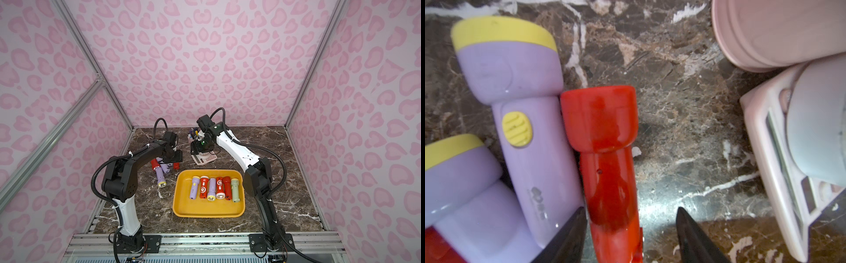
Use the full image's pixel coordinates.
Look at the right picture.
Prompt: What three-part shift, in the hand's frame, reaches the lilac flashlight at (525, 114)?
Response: 0.054 m left, then 0.061 m up, then 0.008 m forward

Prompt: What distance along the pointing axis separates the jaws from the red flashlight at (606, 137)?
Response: 0.006 m

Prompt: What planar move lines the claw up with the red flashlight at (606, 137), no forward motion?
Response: 0.013 m left, then 0.050 m up

